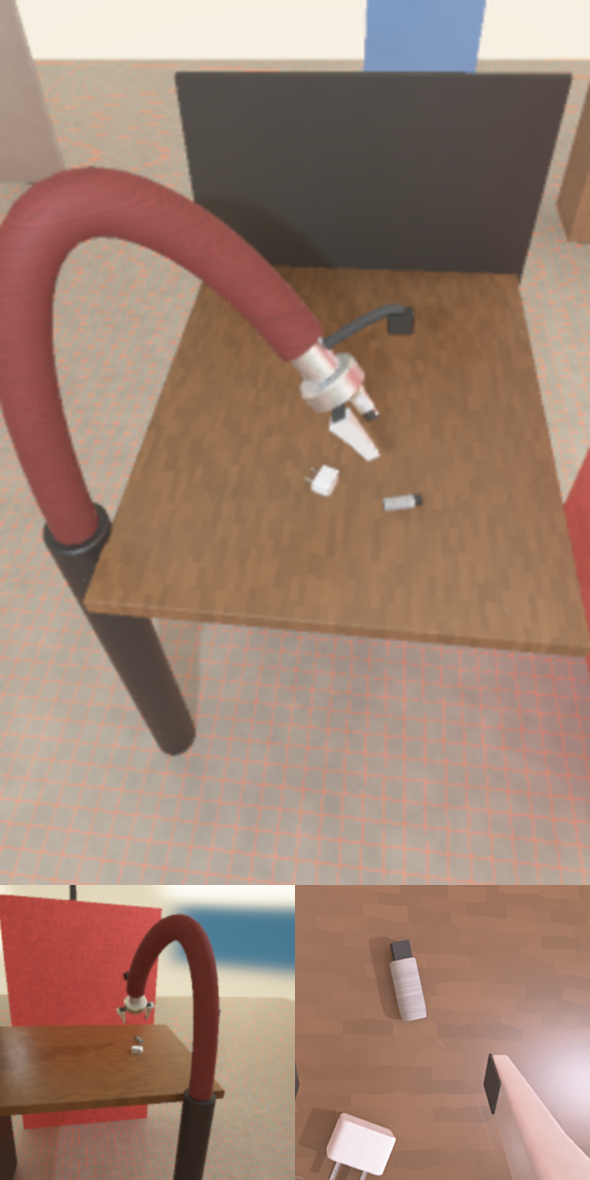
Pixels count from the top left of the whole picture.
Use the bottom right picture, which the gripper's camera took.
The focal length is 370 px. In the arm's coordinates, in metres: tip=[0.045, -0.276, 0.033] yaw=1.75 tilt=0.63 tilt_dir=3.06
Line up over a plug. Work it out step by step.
Plug: pixel (407, 982)
Going straight down, the gripper lands at: (363, 1046)
Gap right in the picture ~ 0.027 m
Gap up in the picture ~ 0.044 m
Picture right, in the arm's axes = (cos(yaw), sin(yaw)) = (cos(1.75), sin(1.75)) = (-0.178, 0.984)
Picture up, in the arm's axes = (-sin(yaw), cos(yaw)) = (-0.984, -0.178)
Move = gap right * picture right + gap up * picture up = 0.027 * (-0.178, 0.984) + 0.044 * (-0.984, -0.178) = (-0.048, 0.019) m
New position = tip + move = (0.045, -0.276) + (-0.048, 0.019) = (-0.003, -0.257) m
Length of the move = sqrt((-0.048)**2 + 0.019**2) = 0.052 m
Lined up before moving (within 0.02 m)? 0.052 >= 0.02, so no
